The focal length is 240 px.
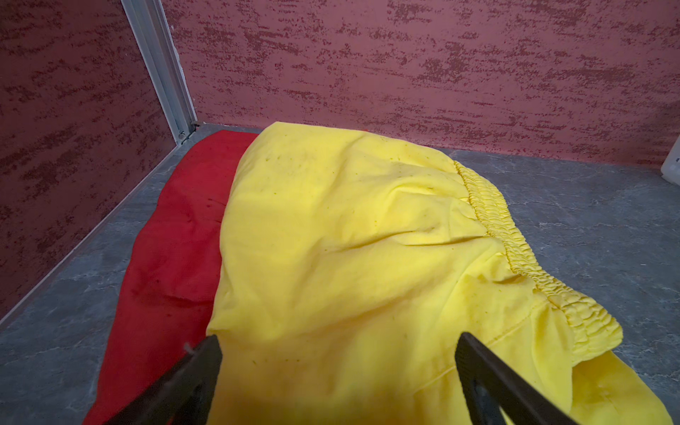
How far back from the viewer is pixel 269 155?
0.733ft

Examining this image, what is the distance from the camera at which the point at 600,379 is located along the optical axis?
0.508 feet

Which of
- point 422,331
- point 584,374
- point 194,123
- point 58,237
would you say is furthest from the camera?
point 194,123

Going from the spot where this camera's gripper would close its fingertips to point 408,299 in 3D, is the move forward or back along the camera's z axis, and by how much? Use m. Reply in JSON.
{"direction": "forward", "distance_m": 0.044}

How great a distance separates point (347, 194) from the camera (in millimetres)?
205

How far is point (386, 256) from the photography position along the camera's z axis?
159 millimetres

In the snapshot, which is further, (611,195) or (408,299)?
(611,195)

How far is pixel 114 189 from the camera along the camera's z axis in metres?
0.326

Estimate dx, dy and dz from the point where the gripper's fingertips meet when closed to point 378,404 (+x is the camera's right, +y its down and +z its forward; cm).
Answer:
(2.0, 3.2, 1.6)

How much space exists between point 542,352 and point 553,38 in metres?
0.406

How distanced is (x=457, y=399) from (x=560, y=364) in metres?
0.072

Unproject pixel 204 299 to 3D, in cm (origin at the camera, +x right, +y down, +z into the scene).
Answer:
(-9.9, 6.1, 17.8)

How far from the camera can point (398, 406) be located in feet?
0.367

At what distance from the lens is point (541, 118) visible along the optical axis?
1.338 feet

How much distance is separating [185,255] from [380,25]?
1.198ft

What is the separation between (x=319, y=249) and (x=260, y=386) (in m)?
0.090

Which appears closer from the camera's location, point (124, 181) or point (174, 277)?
point (174, 277)

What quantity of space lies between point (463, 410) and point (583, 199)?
391 mm

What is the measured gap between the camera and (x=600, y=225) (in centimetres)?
30.8

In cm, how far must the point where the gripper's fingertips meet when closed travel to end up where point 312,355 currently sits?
3.8

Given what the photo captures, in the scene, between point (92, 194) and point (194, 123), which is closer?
point (92, 194)

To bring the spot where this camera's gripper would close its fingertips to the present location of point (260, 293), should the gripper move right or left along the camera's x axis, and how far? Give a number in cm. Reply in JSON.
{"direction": "left", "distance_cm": 5.0}

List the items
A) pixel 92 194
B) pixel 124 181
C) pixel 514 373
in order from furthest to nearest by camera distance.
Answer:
pixel 124 181
pixel 92 194
pixel 514 373

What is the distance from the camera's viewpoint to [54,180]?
0.835ft

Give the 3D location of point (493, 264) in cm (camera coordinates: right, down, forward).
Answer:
(11.4, 3.6, 17.4)

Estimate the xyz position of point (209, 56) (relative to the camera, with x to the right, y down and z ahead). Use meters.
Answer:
(-0.203, -0.228, 0.377)

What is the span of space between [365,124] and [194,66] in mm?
295
